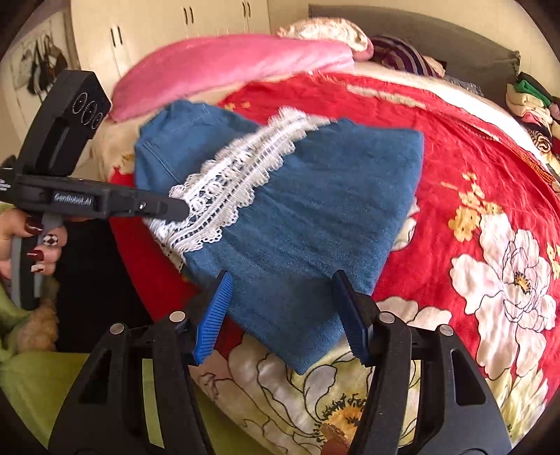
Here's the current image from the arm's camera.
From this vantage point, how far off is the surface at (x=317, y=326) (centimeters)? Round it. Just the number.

11

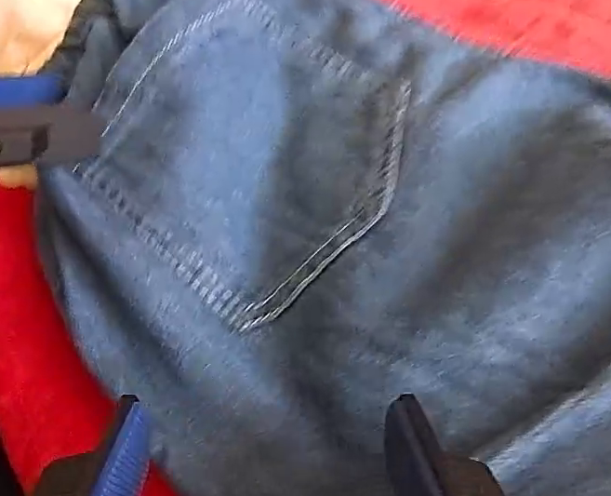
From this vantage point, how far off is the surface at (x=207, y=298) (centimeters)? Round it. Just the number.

16

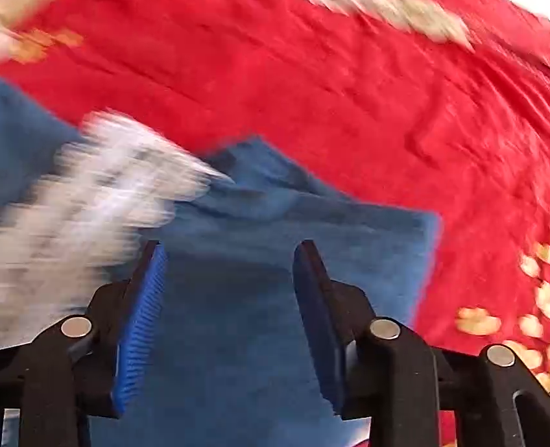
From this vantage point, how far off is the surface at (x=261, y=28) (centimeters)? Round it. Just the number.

30

